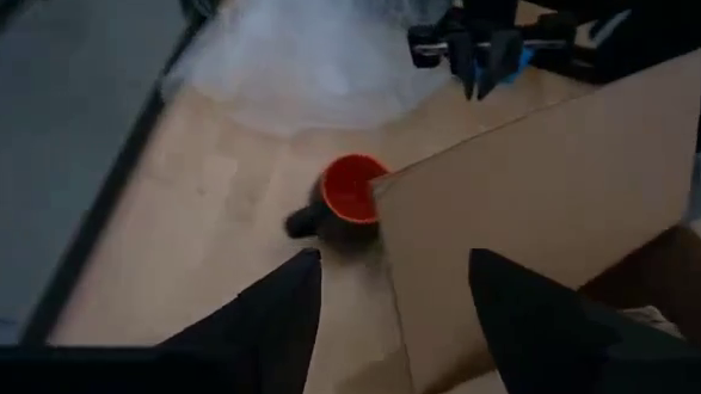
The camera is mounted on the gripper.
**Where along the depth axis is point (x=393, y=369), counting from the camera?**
about 462 millimetres

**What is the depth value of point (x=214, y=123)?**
about 548 millimetres

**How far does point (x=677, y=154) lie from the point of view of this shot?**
about 259 millimetres

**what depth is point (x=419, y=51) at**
about 498 millimetres

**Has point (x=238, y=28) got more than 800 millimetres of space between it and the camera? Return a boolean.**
false

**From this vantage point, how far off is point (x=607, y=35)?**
about 763 millimetres

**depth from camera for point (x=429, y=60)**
about 503 millimetres

